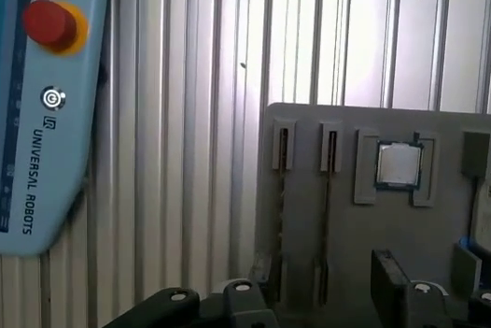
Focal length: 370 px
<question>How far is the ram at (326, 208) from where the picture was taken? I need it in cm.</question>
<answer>about 29.6 centimetres</answer>
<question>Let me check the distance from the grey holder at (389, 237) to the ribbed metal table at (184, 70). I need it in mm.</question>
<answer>about 214 millimetres</answer>
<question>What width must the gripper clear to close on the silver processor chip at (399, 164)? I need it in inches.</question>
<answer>about 1.3 inches</answer>
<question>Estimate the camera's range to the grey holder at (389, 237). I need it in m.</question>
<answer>about 0.302 metres</answer>
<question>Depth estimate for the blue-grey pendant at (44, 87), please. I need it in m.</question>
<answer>about 0.261 metres</answer>
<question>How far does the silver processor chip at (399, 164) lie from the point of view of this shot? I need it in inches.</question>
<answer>about 11.2 inches</answer>
